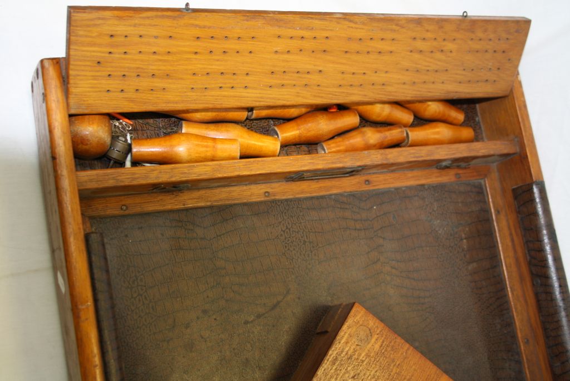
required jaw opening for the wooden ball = 37 millimetres
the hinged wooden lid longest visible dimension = 379 millimetres
